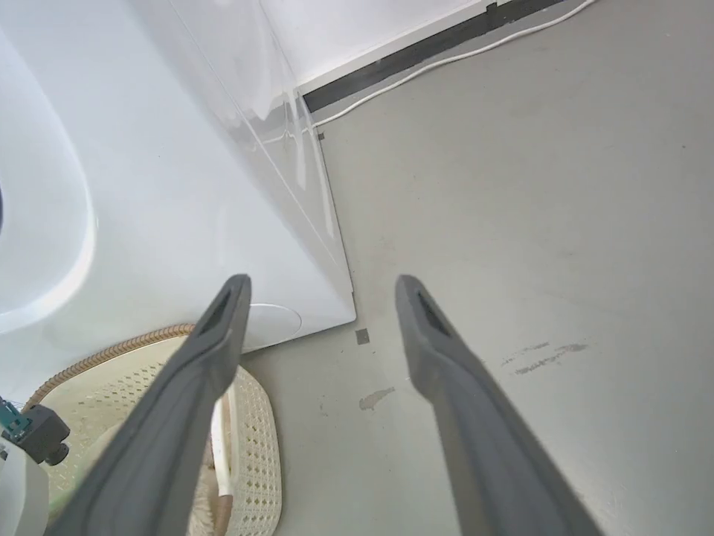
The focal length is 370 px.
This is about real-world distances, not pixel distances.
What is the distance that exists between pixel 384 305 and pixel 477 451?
435 millimetres

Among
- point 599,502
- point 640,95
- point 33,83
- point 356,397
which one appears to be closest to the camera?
point 33,83

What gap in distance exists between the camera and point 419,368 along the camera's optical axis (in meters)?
0.092

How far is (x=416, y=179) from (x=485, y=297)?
232 millimetres

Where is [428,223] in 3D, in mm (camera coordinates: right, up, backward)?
(102, 66, -552)

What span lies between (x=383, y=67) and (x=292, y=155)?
1.495ft

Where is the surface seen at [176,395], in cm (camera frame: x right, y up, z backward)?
(-3.5, -2.5, -6.6)

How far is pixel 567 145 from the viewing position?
1.812ft

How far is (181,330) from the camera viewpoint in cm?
37.5

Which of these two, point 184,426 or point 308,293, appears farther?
point 308,293

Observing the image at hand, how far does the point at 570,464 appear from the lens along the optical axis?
1.184 ft

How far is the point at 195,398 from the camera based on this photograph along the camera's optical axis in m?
0.068

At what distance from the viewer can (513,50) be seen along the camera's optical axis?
2.268 ft

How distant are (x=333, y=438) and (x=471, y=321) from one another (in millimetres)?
215

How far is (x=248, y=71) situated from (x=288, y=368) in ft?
1.169

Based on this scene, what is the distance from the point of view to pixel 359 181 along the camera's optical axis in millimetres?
642

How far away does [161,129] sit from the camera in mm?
208

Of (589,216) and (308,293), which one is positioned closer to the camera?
(308,293)

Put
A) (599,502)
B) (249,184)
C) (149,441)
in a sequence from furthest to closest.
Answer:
(599,502), (249,184), (149,441)

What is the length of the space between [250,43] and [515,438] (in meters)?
0.459

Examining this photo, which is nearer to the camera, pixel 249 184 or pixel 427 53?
pixel 249 184

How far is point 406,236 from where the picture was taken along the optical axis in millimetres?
552

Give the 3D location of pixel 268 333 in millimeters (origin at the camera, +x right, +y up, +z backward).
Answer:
(-111, -80, -441)
